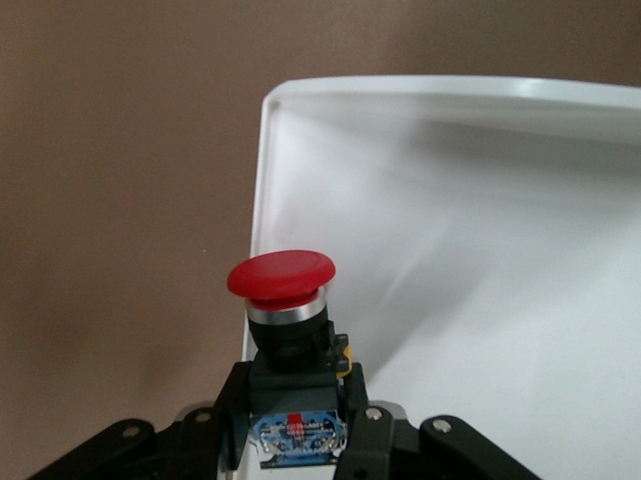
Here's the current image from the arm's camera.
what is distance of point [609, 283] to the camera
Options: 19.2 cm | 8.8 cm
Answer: 19.2 cm
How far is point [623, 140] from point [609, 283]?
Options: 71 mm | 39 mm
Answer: 71 mm
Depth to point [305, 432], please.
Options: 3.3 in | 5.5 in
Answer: 5.5 in
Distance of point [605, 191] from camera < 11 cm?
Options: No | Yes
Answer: No
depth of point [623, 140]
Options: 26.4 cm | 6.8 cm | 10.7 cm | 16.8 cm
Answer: 16.8 cm
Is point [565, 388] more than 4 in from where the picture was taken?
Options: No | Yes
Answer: Yes
